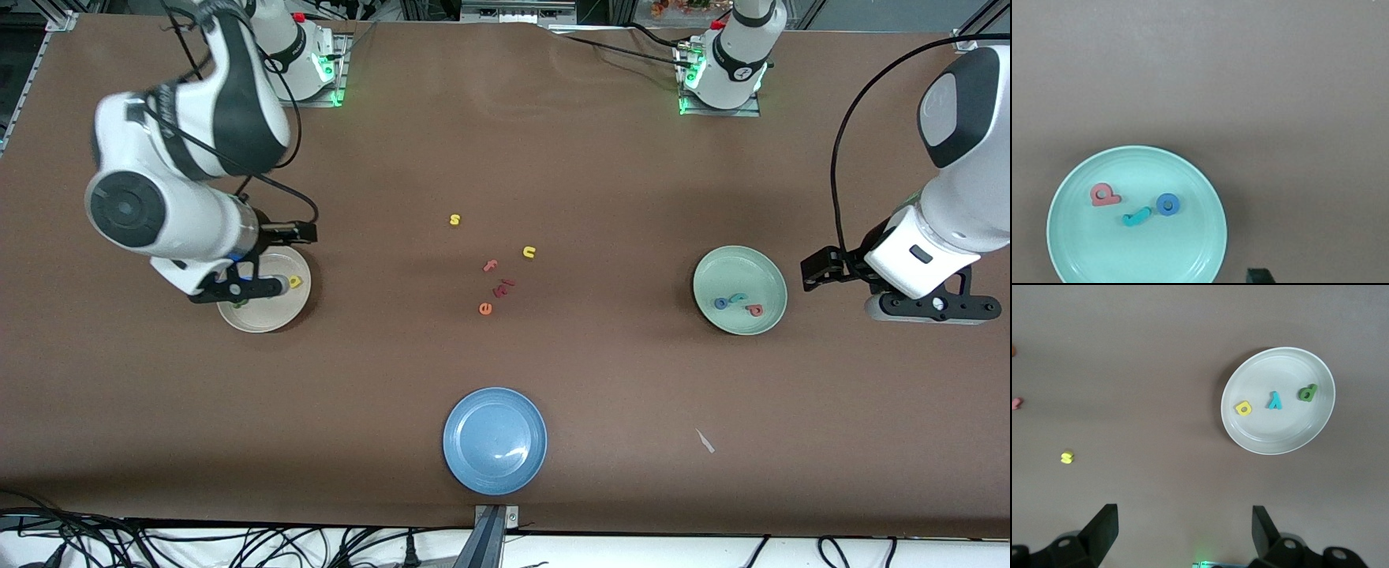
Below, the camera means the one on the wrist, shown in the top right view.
Point (1062, 176) lies at roughly 51 cm from the camera.
Point (1103, 117) has a depth from the camera of 50 cm.
From the viewpoint of this photo, the green plate at (1140, 273) is 53 cm away.
The estimated depth of point (1315, 172) from the camera is 53 cm.
Point (1353, 102) is at a depth of 52 cm.
